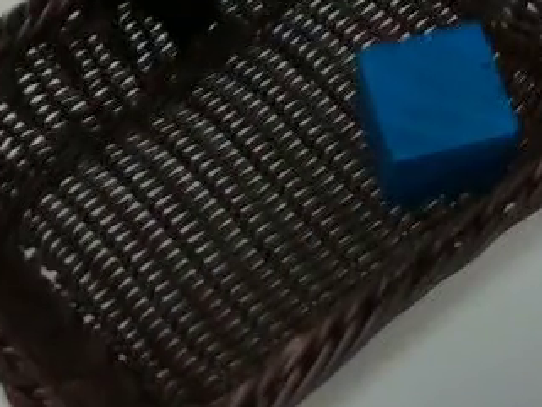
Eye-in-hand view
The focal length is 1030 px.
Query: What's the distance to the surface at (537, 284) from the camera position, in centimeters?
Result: 52.8
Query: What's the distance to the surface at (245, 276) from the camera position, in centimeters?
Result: 50.4
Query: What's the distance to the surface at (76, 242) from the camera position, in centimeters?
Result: 51.7
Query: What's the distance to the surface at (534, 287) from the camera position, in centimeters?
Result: 52.7
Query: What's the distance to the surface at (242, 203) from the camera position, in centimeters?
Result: 52.7
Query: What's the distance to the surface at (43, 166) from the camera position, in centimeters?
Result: 52.4
